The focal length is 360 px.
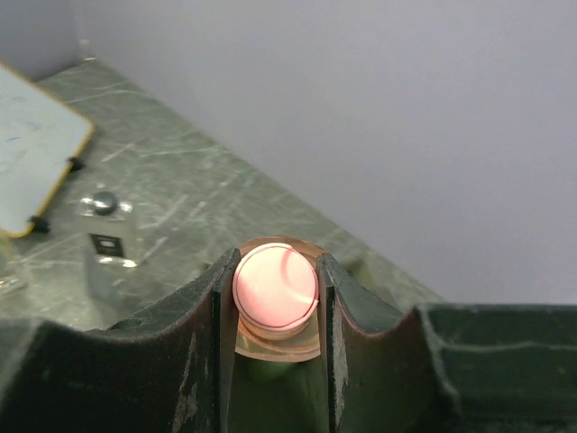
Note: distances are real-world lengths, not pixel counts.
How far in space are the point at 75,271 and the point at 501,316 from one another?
72.1cm

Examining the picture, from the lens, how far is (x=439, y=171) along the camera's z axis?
602mm

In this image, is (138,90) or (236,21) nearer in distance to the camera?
(236,21)

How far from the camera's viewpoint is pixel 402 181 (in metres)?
0.66

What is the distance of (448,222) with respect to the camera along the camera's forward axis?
65.7cm

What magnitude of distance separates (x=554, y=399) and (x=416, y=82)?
1.855 feet

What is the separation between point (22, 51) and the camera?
795 mm

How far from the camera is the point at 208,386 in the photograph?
9.0 cm

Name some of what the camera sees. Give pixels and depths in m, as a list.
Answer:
- pink cap (275, 287): 0.119 m

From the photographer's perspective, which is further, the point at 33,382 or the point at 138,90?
the point at 138,90

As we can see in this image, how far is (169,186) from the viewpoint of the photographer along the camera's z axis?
76.7 centimetres

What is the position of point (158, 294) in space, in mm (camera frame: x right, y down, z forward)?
(-248, 146, 638)

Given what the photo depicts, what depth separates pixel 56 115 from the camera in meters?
0.71

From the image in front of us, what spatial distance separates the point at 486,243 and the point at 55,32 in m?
1.05

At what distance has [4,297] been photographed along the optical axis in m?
0.57

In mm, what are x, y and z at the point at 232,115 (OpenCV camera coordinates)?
(-141, -221, 792)

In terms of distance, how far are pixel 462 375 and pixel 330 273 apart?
3.29 inches

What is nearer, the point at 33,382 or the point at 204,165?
the point at 33,382
